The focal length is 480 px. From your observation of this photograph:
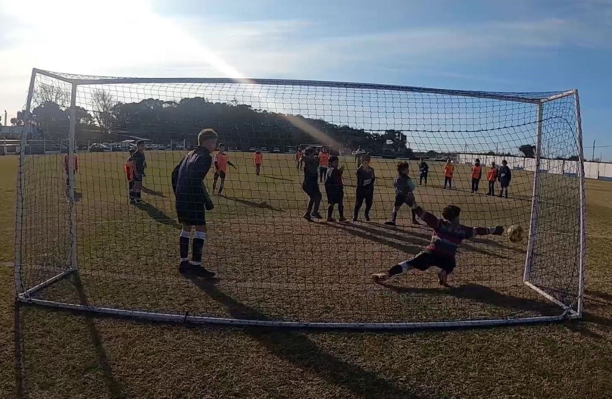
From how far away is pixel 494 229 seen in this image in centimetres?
608

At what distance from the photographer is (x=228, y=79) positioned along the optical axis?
5492mm

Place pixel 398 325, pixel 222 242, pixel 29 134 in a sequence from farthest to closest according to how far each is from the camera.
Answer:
pixel 222 242
pixel 29 134
pixel 398 325

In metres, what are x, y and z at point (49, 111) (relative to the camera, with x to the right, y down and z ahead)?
(-3.49, -1.20, 6.47)

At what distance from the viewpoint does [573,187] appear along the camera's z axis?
720cm

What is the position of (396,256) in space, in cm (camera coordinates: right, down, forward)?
(158, 99, 829)

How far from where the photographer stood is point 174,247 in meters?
8.26

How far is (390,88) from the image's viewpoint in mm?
5609

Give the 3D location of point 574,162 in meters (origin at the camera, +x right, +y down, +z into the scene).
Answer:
(3.59, -0.50, 6.35)

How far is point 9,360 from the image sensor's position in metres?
4.04

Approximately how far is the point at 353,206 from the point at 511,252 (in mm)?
6709

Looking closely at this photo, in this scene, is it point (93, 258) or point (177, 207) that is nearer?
point (177, 207)

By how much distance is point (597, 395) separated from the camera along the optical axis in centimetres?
373

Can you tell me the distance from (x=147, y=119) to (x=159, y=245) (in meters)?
2.38

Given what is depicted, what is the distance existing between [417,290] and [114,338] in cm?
369

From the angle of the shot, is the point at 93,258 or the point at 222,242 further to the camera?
the point at 222,242

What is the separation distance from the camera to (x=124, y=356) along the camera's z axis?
164 inches

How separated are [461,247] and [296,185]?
10701 millimetres

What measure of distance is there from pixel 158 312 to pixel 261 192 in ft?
41.4

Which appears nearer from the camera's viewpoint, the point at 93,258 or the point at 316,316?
the point at 316,316

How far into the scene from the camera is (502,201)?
18.7m

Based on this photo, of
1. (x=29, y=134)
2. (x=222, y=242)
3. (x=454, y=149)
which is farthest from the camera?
(x=222, y=242)

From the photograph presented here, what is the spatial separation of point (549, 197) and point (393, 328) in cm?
565
